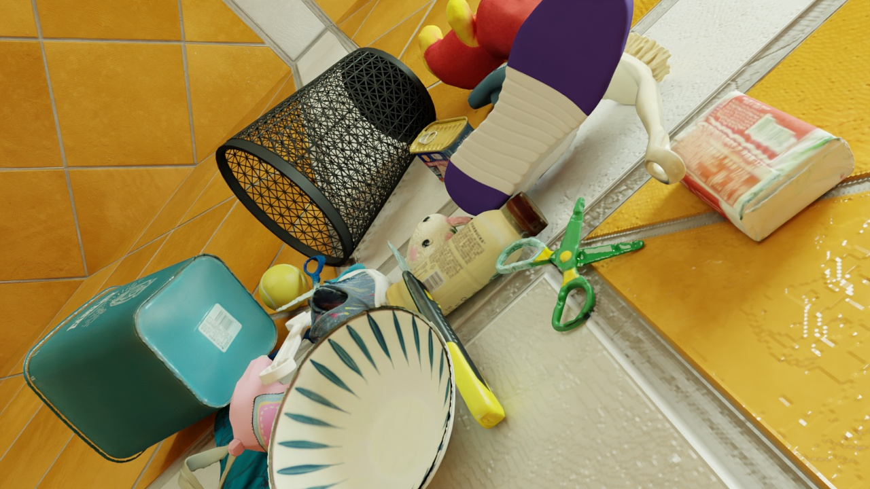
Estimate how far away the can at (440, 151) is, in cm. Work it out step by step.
Edge pixels: (466, 117), (433, 173)
Real span parallel to the image plane ~ 8.0 cm
Span in the image = sqrt((466 - 433)**2 + (173 - 117)**2) = 65 px
Focal length ~ 620 px
Depth = focal length * real span / span in the image = 620 * 8.0 / 65 = 76.3 cm
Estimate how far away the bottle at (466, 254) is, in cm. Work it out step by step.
Edge pixels: (397, 306), (521, 192)
Real span parallel to the image plane ~ 15.5 cm
Span in the image = sqrt((521 - 397)**2 + (306 - 192)**2) = 168 px
Depth = focal length * real span / span in the image = 620 * 15.5 / 168 = 57.2 cm
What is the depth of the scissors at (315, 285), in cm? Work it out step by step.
Edge pixels: (272, 316), (362, 263)
Real span parallel to the image plane ~ 13.3 cm
Span in the image = sqrt((362 - 272)**2 + (316 - 263)**2) = 104 px
Depth = focal length * real span / span in the image = 620 * 13.3 / 104 = 79.3 cm
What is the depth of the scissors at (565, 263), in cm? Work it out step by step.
Edge pixels: (631, 241), (561, 332)
Real span parallel to the image plane ~ 9.3 cm
Span in the image = sqrt((631 - 561)**2 + (332 - 241)**2) = 115 px
Depth = focal length * real span / span in the image = 620 * 9.3 / 115 = 50.1 cm
